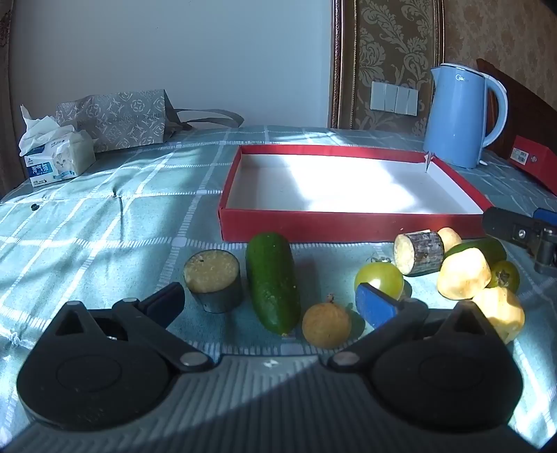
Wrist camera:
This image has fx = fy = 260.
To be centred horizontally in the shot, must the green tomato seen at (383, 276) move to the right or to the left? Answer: left
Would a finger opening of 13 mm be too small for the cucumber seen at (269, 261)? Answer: yes
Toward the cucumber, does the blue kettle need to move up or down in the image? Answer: down
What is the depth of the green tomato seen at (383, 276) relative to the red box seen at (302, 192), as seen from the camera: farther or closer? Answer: closer
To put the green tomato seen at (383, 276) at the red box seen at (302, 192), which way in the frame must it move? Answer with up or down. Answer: up
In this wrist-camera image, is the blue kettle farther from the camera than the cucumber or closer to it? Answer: farther
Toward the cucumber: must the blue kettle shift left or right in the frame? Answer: left
